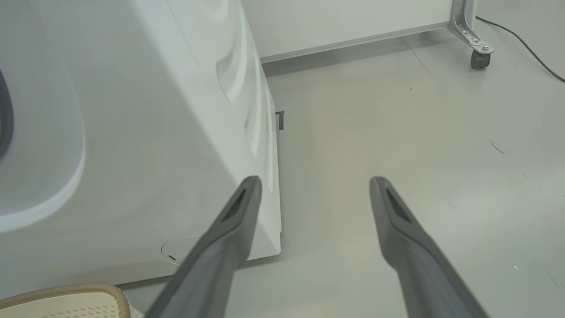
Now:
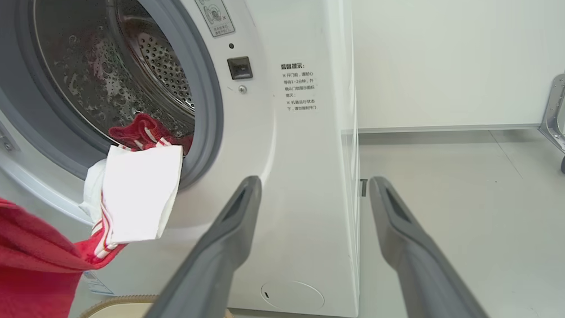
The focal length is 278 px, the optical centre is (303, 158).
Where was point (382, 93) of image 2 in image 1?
[284, 8]
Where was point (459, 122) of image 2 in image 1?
[371, 32]
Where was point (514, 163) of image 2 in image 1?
[428, 66]
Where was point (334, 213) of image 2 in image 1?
[197, 147]
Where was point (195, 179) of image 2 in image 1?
[2, 142]
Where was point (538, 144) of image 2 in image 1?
[450, 44]
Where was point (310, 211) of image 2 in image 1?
[165, 150]
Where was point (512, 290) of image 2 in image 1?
[430, 190]
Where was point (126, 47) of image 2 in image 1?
out of view
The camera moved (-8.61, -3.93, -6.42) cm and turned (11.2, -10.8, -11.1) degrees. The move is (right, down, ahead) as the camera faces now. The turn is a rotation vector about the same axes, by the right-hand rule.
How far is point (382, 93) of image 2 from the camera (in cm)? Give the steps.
Match in image 1: (284, 8)
Lens distortion: small
With the camera's turn undone = (284, 8) rotated by (-11.2, 10.8, 11.1) degrees = (358, 75)
Shift in x = 358 - 382 = -24 px
Pixels from centre = 358 - 303 = 55 px
Depth = (focal length * move right - pixels from centre * move ahead) / shift = (278 * (-8.61) - 55 * (-6.42)) / (-24) = (-2393.58 - (-353.1)) / (-24) = -2040.48 / (-24) = 85.0 cm
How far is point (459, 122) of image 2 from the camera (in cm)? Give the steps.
Match in image 1: (371, 32)
Lens distortion: small
With the camera's turn undone = (371, 32) rotated by (-11.2, 10.8, 11.1) degrees = (442, 106)
Shift in x = 442 - 459 = -17 px
Pixels from centre = 442 - 303 = 139 px
Depth = (focal length * move right - pixels from centre * move ahead) / shift = (278 * (-8.61) - 139 * (-6.42)) / (-17) = (-2393.58 - (-892.38)) / (-17) = -1501.2 / (-17) = 88.3 cm
